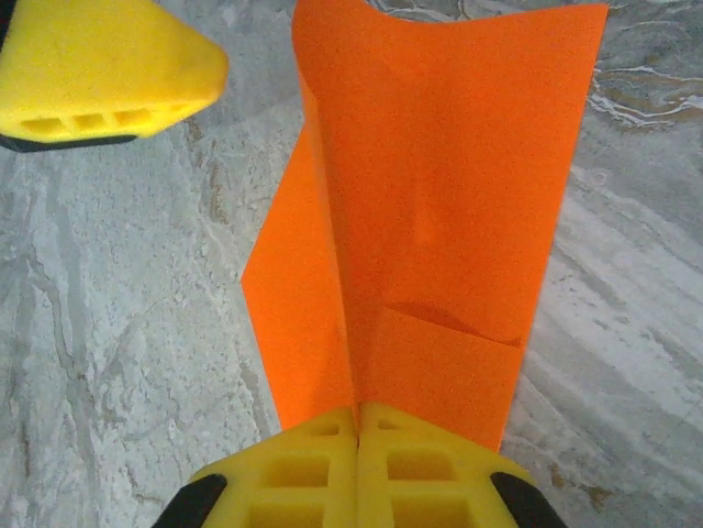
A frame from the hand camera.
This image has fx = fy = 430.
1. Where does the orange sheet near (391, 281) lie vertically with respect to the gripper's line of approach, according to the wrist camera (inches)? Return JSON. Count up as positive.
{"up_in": 0.6}
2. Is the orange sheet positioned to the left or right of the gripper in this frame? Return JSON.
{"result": "right"}
